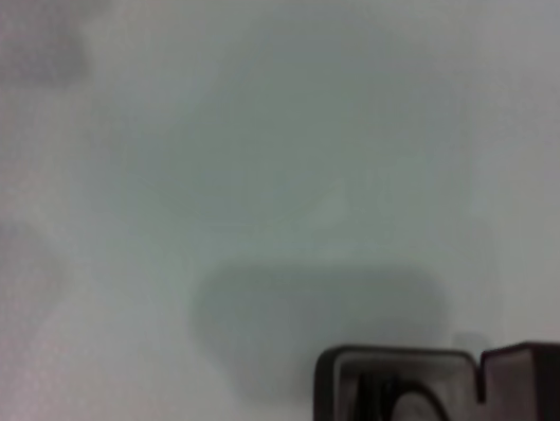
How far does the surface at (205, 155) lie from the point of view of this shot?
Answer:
22.0 cm
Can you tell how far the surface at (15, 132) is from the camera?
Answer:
20.1 cm
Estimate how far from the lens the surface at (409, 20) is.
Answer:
26.5 cm
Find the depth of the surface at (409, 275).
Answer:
24.5 cm
